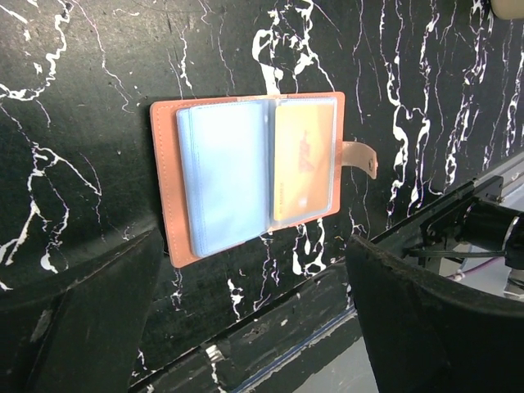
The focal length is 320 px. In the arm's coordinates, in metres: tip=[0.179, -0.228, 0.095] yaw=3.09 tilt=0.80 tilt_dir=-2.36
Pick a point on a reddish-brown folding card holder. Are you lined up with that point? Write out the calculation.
Reddish-brown folding card holder: pixel (165, 181)
Spot straight below the gripper: (193, 202)
Error right in the picture ≈ -0.015 m
Error up in the picture ≈ 0.014 m
Picture right, in the arm's axes = (cos(yaw), sin(yaw)) = (cos(3.09), sin(3.09)) = (-0.999, 0.052)
Picture up, in the arm's axes = (-sin(yaw), cos(yaw)) = (-0.052, -0.999)
Move = error right × picture right + error up × picture up = -0.015 × (-0.999, 0.052) + 0.014 × (-0.052, -0.999) = (0.014, -0.015) m
Goal = tip + move = (0.179, -0.228) + (0.014, -0.015) = (0.193, -0.243) m
Length of the move = √(0.014² + (-0.015)²) = 0.021 m
Lined up (within 0.02 m)? 0.021 ≥ 0.02, so no
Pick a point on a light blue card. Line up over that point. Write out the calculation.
Light blue card: pixel (225, 175)
Spot straight below the gripper: (193, 202)
Error right in the picture ≈ 0.023 m
Error up in the picture ≈ 0.014 m
Picture right, in the arm's axes = (cos(yaw), sin(yaw)) = (cos(3.09), sin(3.09)) = (-0.999, 0.052)
Picture up, in the arm's axes = (-sin(yaw), cos(yaw)) = (-0.052, -0.999)
Move = error right × picture right + error up × picture up = 0.023 × (-0.999, 0.052) + 0.014 × (-0.052, -0.999) = (-0.024, -0.013) m
Goal = tip + move = (0.179, -0.228) + (-0.024, -0.013) = (0.155, -0.241) m
Length of the move = √((-0.024)² + (-0.013)²) = 0.027 m
Lined up before moving (within 0.02 m)? 0.027 ≥ 0.02, so no
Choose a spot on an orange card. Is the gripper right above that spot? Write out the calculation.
Orange card: pixel (304, 160)
Spot straight below the gripper: (193, 202)
Error right in the picture ≈ 0.092 m
Error up in the picture ≈ 0.017 m
Picture right, in the arm's axes = (cos(yaw), sin(yaw)) = (cos(3.09), sin(3.09)) = (-0.999, 0.052)
Picture up, in the arm's axes = (-sin(yaw), cos(yaw)) = (-0.052, -0.999)
Move = error right × picture right + error up × picture up = 0.092 × (-0.999, 0.052) + 0.017 × (-0.052, -0.999) = (-0.093, -0.012) m
Goal = tip + move = (0.179, -0.228) + (-0.093, -0.012) = (0.086, -0.240) m
Length of the move = √((-0.093)² + (-0.012)²) = 0.094 m
Lined up (within 0.02 m)? 0.094 ≥ 0.02, so no
